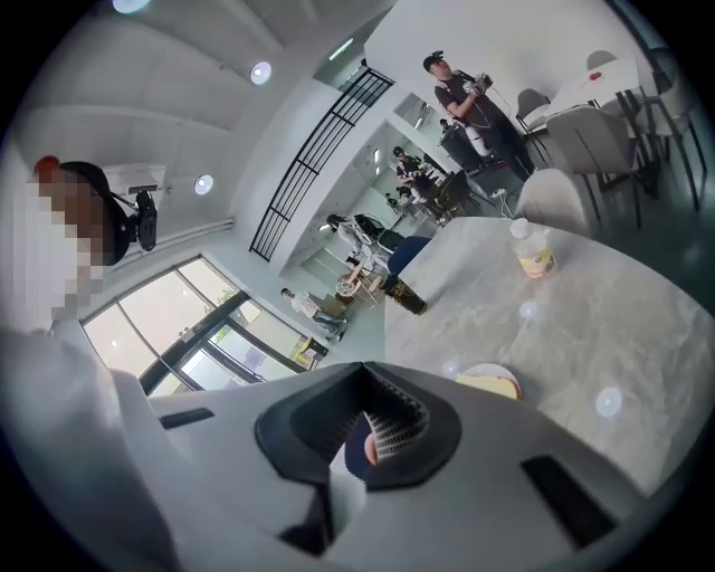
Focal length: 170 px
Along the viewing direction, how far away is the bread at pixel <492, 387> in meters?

0.24 meters

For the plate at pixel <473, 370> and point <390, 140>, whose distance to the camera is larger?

point <390, 140>

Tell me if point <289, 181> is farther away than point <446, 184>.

yep

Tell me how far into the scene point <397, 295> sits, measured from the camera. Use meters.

0.57 meters

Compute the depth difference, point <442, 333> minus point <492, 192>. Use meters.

-1.53 meters

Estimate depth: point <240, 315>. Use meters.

3.61 meters

